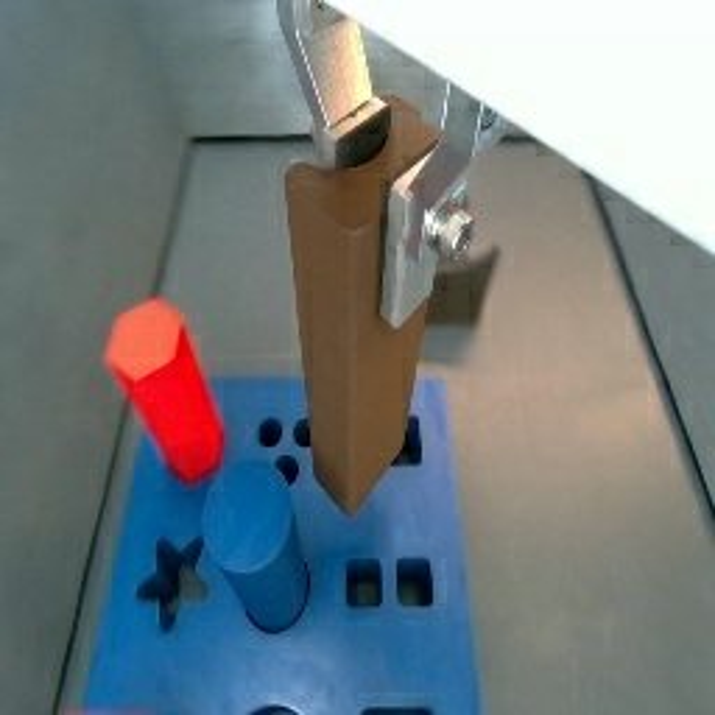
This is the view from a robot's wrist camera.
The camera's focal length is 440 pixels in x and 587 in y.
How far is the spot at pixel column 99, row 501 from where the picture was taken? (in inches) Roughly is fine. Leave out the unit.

14

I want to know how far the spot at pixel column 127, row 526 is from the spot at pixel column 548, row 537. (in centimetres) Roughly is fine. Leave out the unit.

31

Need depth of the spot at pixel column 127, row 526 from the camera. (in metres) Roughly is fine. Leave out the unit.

0.29

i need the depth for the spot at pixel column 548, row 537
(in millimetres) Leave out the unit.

344

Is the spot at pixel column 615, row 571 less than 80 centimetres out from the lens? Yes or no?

yes

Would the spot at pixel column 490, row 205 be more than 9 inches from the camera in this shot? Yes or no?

yes

